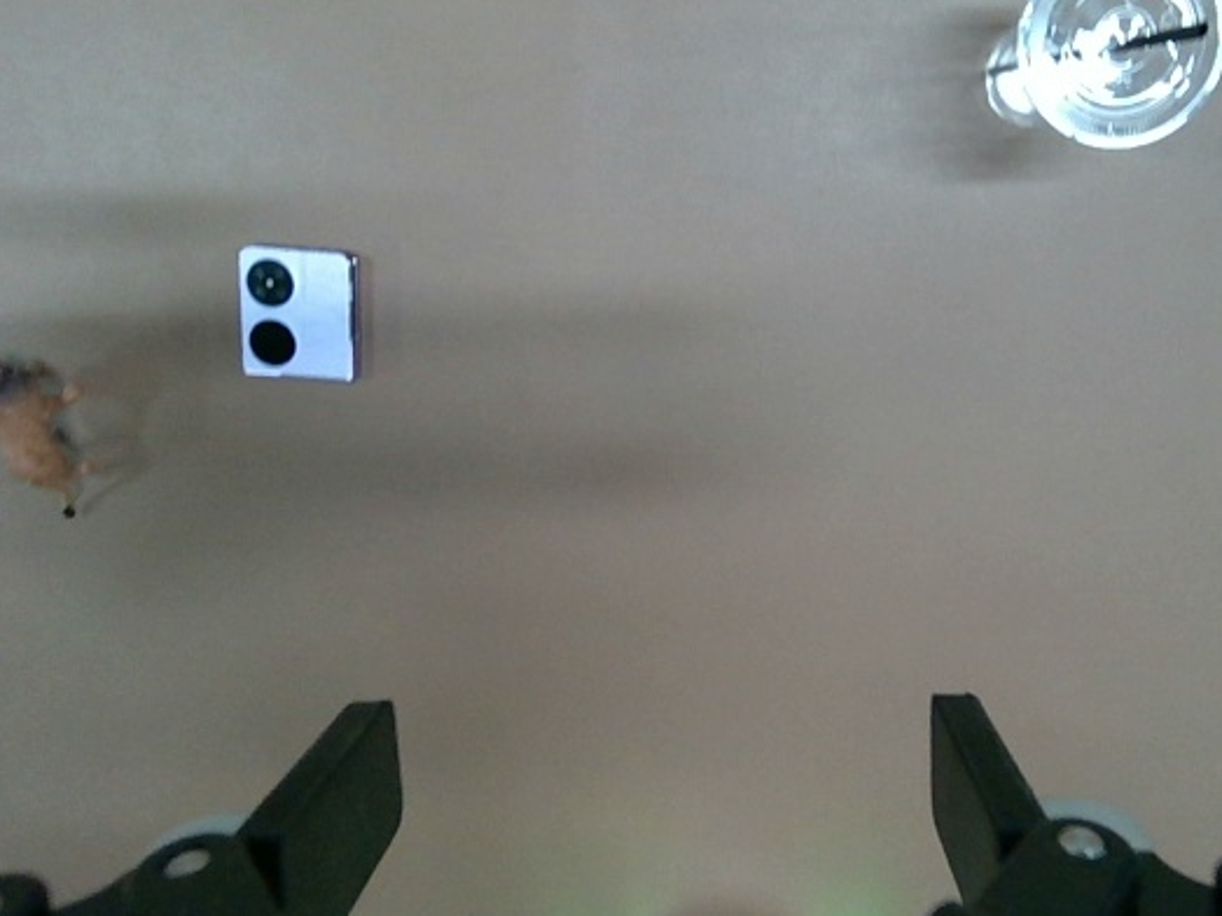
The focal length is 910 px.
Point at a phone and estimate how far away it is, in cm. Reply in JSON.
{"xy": [300, 311], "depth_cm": 59.5}
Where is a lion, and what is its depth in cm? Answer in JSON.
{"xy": [24, 421], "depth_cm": 59.4}
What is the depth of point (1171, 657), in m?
0.634
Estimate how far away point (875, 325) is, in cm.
59.5
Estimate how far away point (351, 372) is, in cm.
60.4
